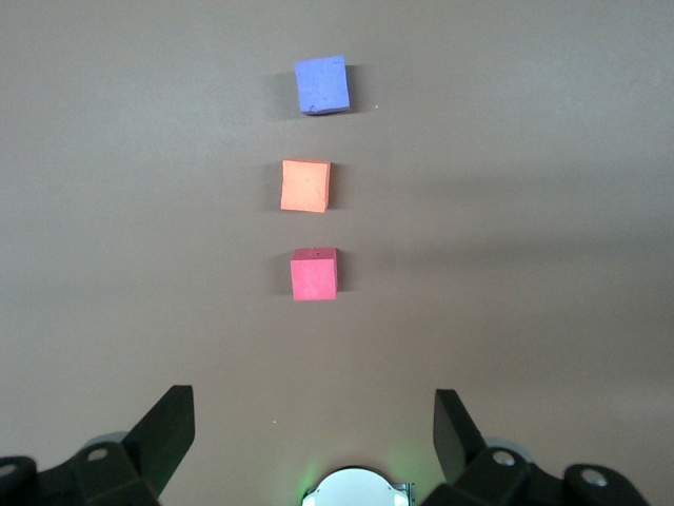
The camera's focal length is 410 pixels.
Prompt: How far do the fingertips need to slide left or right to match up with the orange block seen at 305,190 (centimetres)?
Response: Should be 3.5cm left.

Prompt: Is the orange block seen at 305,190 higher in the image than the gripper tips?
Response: Yes.

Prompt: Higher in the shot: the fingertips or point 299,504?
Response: The fingertips are higher in the shot.

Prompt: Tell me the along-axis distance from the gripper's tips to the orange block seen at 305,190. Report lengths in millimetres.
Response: The orange block seen at 305,190: 380mm.

